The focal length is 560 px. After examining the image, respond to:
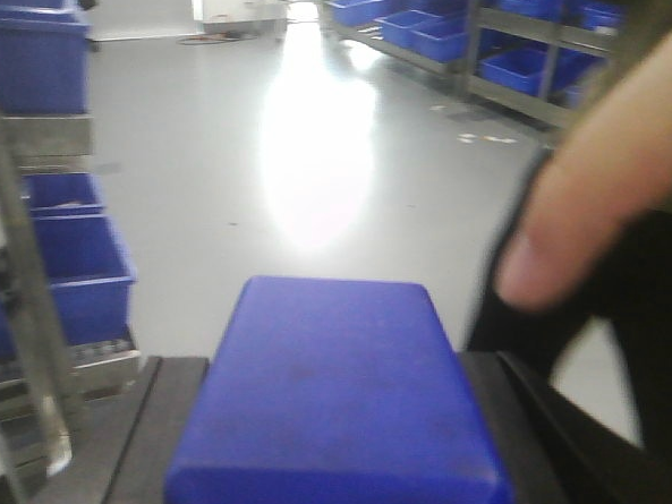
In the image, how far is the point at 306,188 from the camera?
2.462m

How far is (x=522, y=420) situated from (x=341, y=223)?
202.5cm

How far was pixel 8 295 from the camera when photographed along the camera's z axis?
862 mm

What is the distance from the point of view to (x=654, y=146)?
145 mm

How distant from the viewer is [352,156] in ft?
8.694

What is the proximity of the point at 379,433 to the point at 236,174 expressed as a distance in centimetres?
256.8

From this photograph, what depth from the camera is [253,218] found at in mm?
2202

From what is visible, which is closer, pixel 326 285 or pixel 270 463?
pixel 270 463

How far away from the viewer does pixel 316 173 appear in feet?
8.553

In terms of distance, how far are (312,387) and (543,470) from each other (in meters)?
0.038

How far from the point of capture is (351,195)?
2341 mm

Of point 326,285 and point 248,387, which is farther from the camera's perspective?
point 326,285

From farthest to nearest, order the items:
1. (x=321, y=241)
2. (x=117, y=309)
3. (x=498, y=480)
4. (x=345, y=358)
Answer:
(x=321, y=241) > (x=117, y=309) > (x=345, y=358) > (x=498, y=480)

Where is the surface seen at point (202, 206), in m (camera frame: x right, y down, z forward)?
(-0.552, -0.188, 2.314)

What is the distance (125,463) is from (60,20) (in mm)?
953

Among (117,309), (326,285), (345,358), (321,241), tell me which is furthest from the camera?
(321,241)

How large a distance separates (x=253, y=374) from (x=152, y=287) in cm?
191.3

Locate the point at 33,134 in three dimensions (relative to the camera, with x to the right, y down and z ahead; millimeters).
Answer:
(-457, -179, 847)

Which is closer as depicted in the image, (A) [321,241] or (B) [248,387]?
(B) [248,387]

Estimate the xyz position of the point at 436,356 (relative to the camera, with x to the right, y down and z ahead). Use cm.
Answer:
(1.7, 1.7, 9.5)

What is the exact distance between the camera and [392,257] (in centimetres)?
192.3

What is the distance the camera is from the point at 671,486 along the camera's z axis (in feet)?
0.242

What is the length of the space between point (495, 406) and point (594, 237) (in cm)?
8.2
